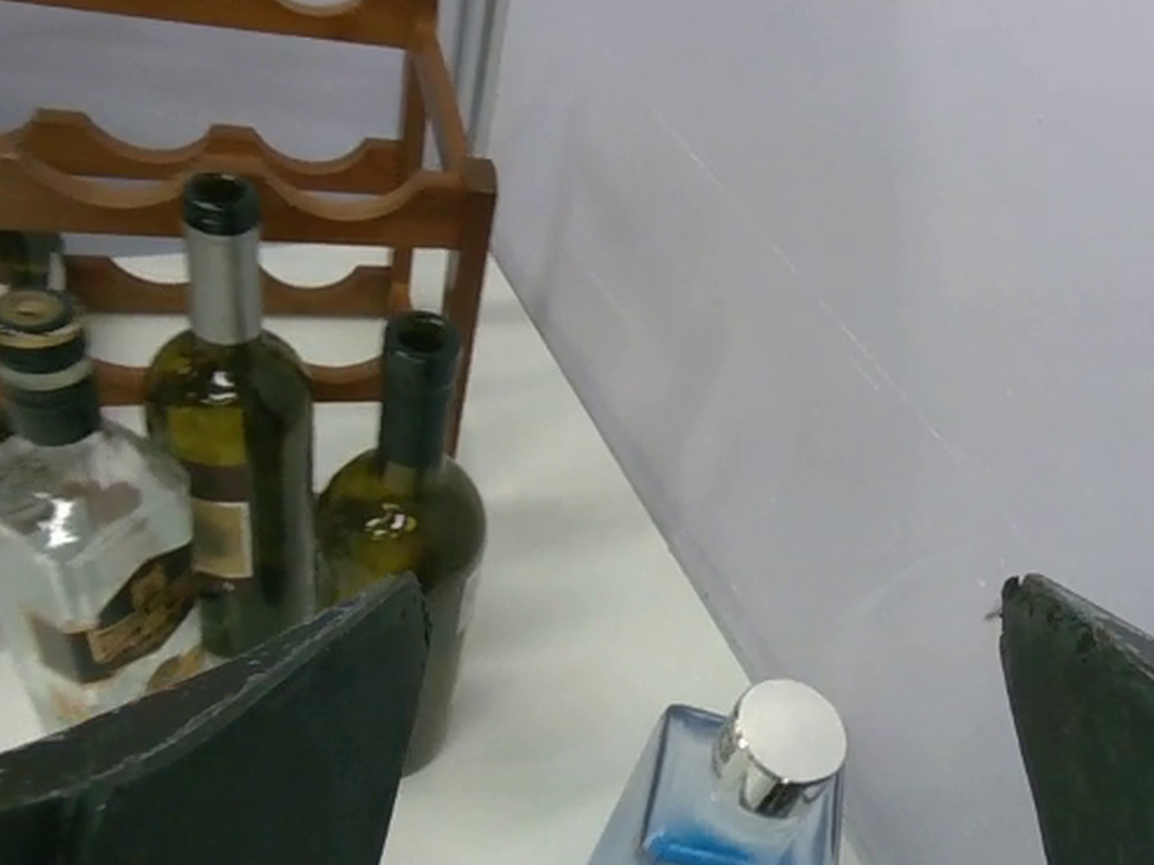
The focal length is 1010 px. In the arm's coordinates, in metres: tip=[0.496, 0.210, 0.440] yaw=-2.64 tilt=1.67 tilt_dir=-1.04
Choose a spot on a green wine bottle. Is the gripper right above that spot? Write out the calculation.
Green wine bottle: pixel (400, 510)
Going straight down, the gripper lands: below the image
Gap right in the image ≈ -0.064 m
Gap up in the image ≈ 0.193 m
Image right, in the arm's axes = (cos(yaw), sin(yaw)) = (cos(-2.64), sin(-2.64)) = (-0.877, -0.481)
Image up, in the arm's axes = (-sin(yaw), cos(yaw)) = (0.481, -0.877)
Move = gap right × image right + gap up × image up = -0.064 × (-0.877, -0.481) + 0.193 × (0.481, -0.877) = (0.149, -0.138) m
New position = tip + move = (0.496, 0.210) + (0.149, -0.138) = (0.645, 0.072) m
Distance to move = √(0.149² + (-0.138)²) = 0.203 m
Lined up (within 0.02 m)? 0.203 ≥ 0.02, so no
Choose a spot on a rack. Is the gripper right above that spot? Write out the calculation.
Rack: pixel (36, 195)
Going straight down, the gripper lands: below the image
Gap right in the image ≈ -0.245 m
Gap up in the image ≈ 0.300 m
Image right, in the arm's axes = (cos(yaw), sin(yaw)) = (cos(-2.64), sin(-2.64)) = (-0.877, -0.481)
Image up, in the arm's axes = (-sin(yaw), cos(yaw)) = (0.481, -0.877)
Move = gap right × image right + gap up × image up = -0.245 × (-0.877, -0.481) + 0.300 × (0.481, -0.877) = (0.359, -0.145) m
New position = tip + move = (0.496, 0.210) + (0.359, -0.145) = (0.855, 0.065) m
Distance to move = √(0.359² + (-0.145)²) = 0.387 m
Lined up (within 0.02 m)? 0.387 ≥ 0.02, so no
